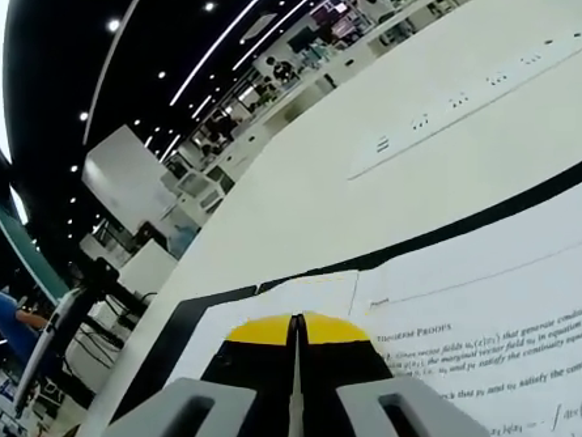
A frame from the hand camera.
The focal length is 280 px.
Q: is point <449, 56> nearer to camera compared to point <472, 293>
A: No.
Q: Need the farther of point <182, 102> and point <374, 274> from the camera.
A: point <182, 102>
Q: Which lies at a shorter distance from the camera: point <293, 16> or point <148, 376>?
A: point <148, 376>
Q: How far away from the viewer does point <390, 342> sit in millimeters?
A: 100
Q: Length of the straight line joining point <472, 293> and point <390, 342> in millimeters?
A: 38
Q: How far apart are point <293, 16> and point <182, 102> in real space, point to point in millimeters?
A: 3112
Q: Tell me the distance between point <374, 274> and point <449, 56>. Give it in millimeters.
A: 341
